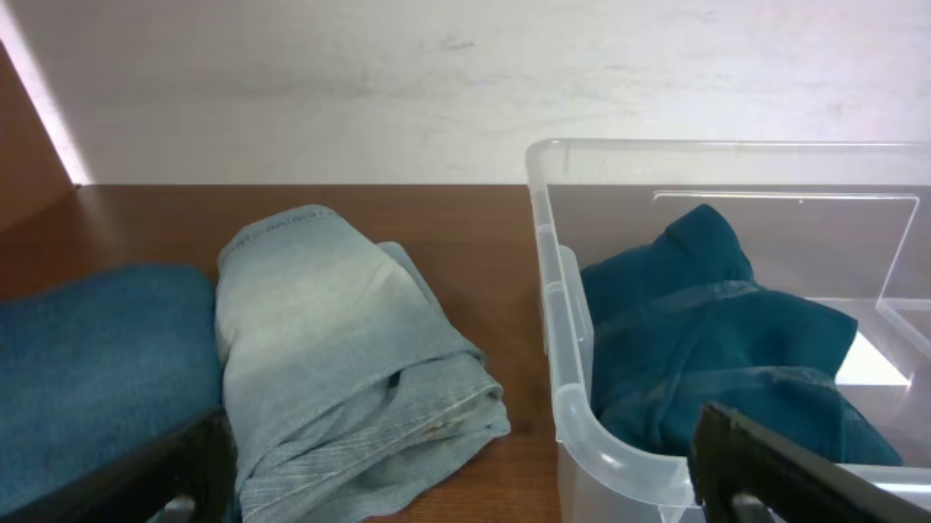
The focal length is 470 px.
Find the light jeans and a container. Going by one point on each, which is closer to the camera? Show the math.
Light jeans: pixel (364, 392), depth ≈ 26.0 cm
Container: pixel (835, 238), depth ≈ 36.8 cm
Depths: 26.0 < 36.8
Closer: light jeans
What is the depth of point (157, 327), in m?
0.294
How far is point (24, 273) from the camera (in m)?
0.457
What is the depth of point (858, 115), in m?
0.561
